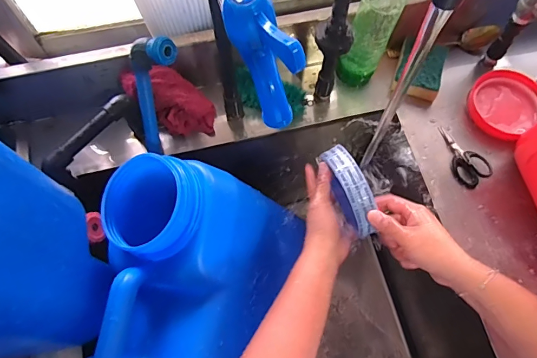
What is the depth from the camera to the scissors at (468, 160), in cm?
61.2
